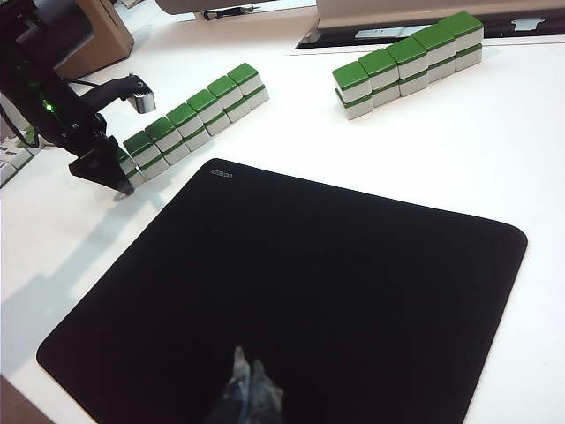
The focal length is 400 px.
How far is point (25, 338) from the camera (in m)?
0.419
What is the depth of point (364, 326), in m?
0.303
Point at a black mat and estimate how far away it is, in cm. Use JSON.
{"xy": [300, 301], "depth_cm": 33.4}
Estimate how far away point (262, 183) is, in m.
0.448
